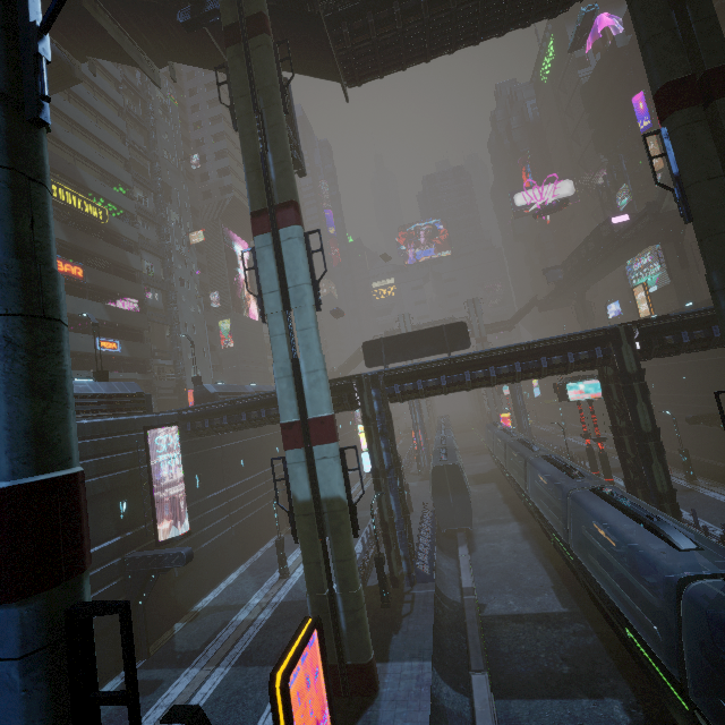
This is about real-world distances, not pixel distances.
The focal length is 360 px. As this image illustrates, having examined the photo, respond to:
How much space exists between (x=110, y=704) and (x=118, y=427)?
18983mm

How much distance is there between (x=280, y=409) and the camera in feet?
47.7

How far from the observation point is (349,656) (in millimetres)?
13273

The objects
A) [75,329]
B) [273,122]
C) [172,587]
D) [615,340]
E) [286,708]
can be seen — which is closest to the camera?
[286,708]

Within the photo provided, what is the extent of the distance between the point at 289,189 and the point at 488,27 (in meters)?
13.9

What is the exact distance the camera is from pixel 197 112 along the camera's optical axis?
58.4m

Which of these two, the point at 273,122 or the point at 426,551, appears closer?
the point at 273,122

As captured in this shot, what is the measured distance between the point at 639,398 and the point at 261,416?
21.2 m

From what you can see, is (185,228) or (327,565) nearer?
(327,565)

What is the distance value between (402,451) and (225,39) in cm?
6406

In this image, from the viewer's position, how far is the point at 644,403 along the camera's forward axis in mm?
18266

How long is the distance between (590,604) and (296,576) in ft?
55.5

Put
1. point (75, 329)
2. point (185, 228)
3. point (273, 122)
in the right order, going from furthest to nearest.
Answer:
point (185, 228)
point (75, 329)
point (273, 122)

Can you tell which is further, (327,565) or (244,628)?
(244,628)

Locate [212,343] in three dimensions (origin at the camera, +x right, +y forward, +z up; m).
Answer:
(-22.06, 53.28, 2.75)

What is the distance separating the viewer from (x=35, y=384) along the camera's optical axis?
3930 mm

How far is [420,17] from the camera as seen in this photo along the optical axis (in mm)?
17453

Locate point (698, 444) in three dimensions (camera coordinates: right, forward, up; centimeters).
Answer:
(3185, 3438, -779)

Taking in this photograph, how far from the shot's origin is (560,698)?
12945mm

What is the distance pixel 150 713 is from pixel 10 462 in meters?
17.1

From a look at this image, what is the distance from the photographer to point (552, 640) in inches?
621

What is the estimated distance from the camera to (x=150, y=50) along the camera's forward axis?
80.1 feet

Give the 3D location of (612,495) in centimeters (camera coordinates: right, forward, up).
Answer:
(993, 1441, -529)
